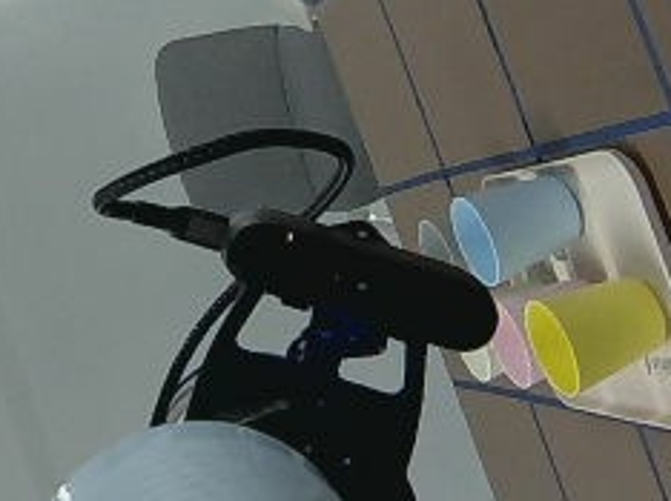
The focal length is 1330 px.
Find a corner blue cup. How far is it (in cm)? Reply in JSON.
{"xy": [514, 221], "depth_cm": 104.3}
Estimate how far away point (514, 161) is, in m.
1.164
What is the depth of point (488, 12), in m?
1.113
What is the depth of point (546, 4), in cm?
100.3
